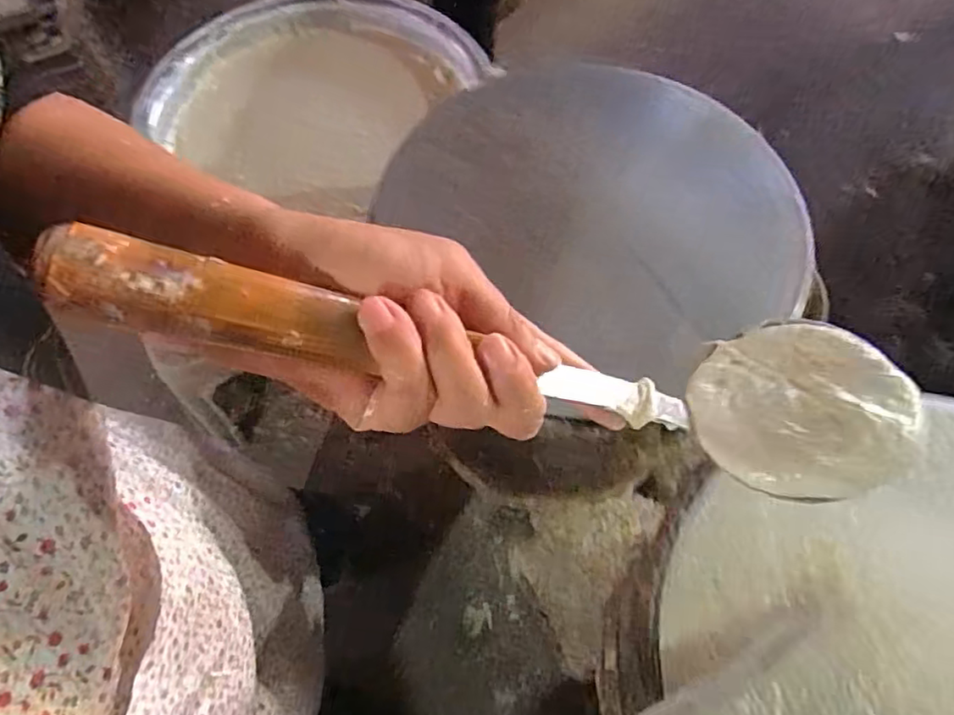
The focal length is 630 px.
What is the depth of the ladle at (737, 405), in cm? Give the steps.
Edges: (48, 297), (923, 416)
True size ≈ 35.8 cm
Size in the image = √((923 − 48)² + (416 − 297)²) = 883 px
Depth = focal length × true size / size in the image = 630 × 35.8 / 883 = 25.5 cm
